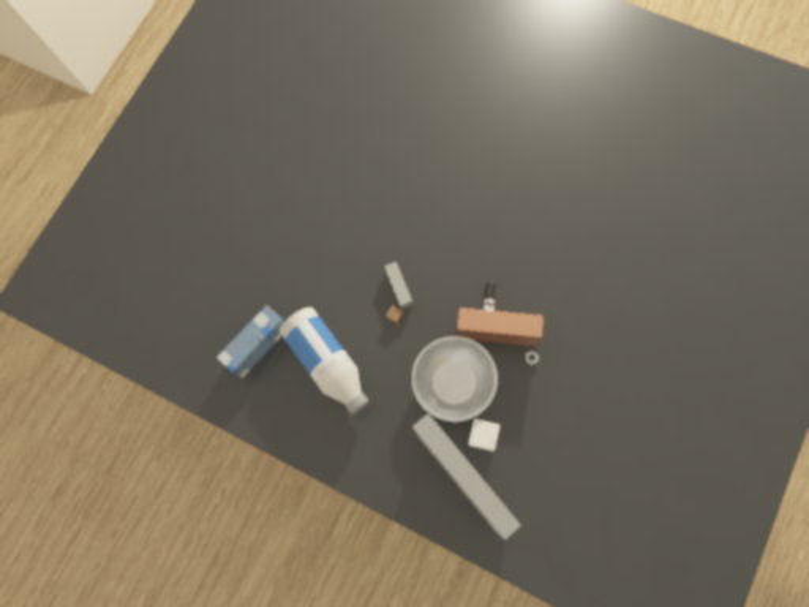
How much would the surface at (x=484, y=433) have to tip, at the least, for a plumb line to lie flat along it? 90 degrees
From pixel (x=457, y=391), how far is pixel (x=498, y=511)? 21.9 centimeters
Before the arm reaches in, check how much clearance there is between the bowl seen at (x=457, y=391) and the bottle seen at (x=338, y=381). 6.4 centimeters
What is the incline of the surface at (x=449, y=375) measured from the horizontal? 0 degrees
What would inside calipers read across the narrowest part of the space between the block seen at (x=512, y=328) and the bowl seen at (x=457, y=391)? 0.7 centimeters
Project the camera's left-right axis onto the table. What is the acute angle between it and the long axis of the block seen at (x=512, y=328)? 7 degrees
